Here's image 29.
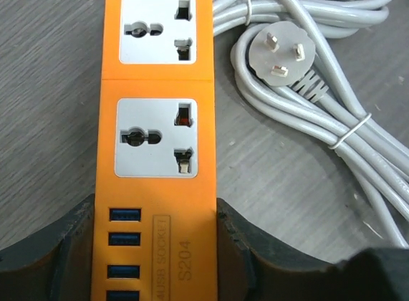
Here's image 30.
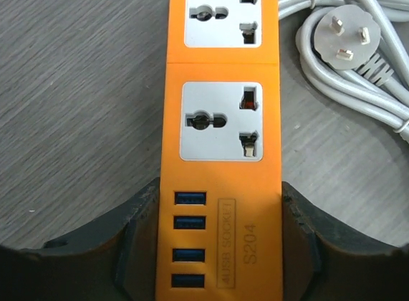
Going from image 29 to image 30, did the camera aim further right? no
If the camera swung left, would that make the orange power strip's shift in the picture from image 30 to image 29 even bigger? no
